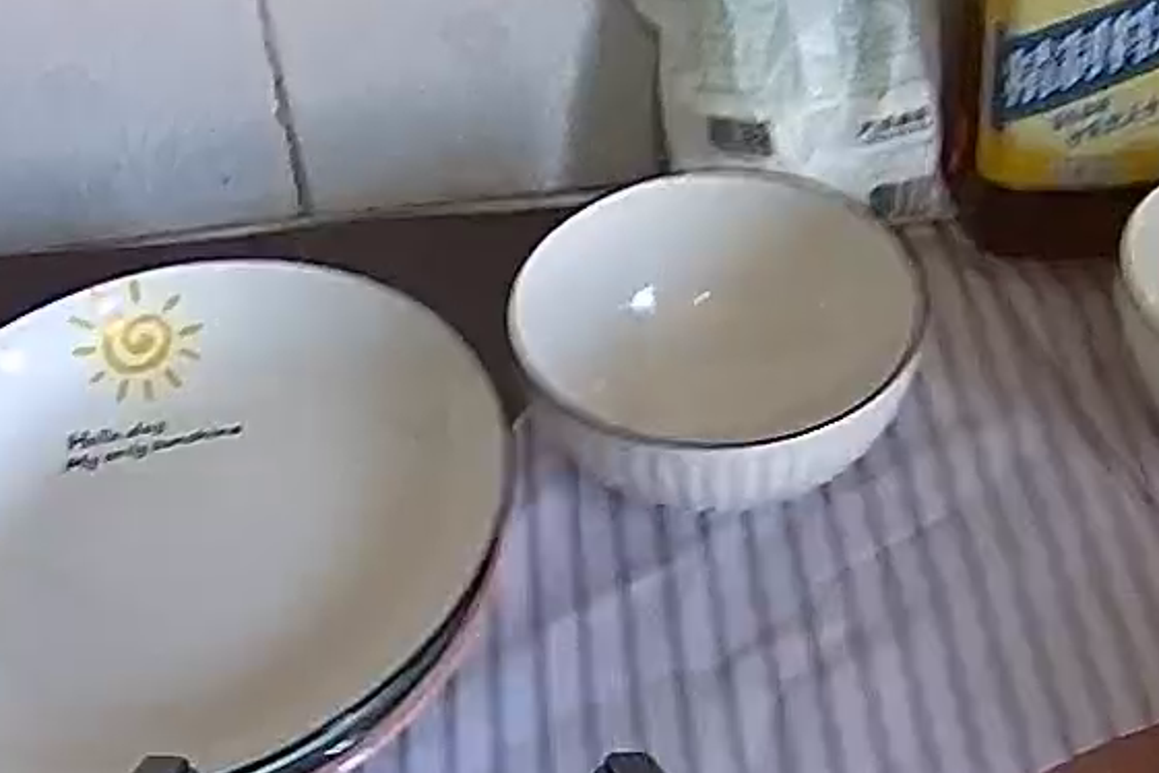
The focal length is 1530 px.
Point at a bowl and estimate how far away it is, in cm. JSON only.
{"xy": [717, 335], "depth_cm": 46.0}
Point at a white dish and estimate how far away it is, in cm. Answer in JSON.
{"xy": [189, 503], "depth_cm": 45.4}
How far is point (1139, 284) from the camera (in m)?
0.423
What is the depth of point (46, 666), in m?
0.424
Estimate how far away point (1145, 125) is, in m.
0.458
